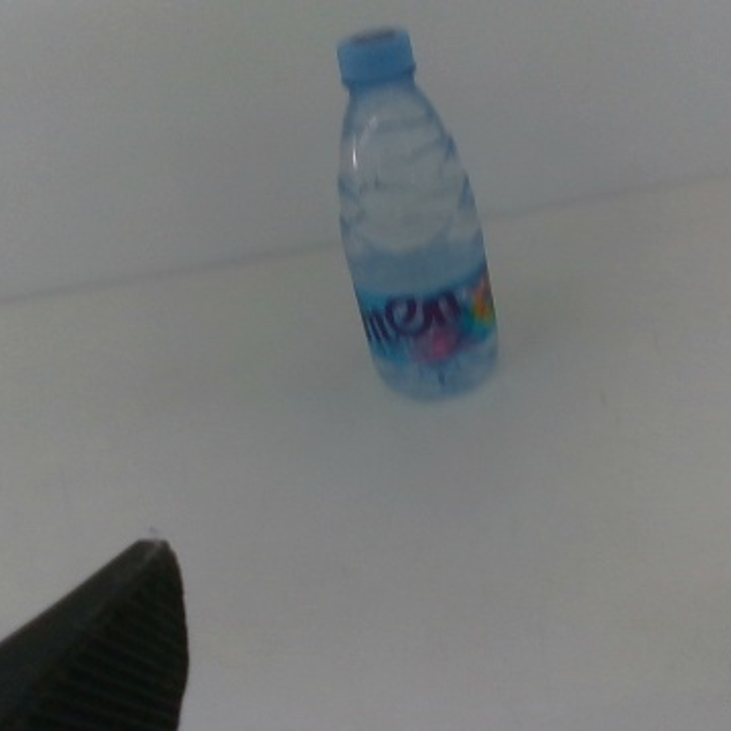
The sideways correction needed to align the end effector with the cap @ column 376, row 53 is 23 millimetres to the left.
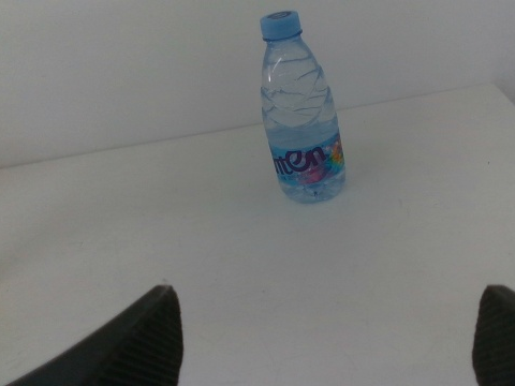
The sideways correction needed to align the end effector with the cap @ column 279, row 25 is 26 millimetres to the left.
